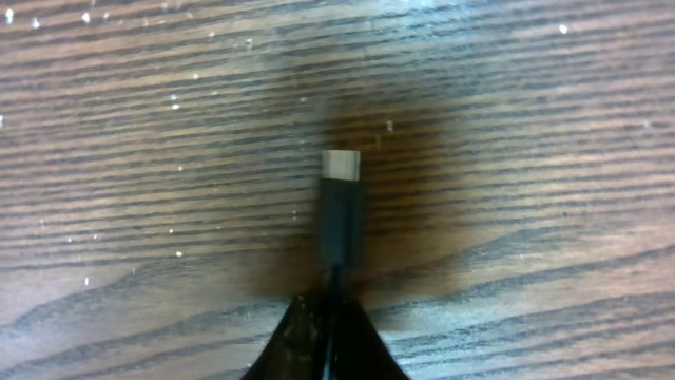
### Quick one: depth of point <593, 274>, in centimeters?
8.8 cm

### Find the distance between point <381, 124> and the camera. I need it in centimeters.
8.4 cm

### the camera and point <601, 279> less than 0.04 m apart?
no

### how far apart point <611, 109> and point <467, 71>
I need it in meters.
0.034 m

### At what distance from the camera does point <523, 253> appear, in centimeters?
8.9 cm

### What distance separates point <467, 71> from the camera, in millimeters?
79 mm

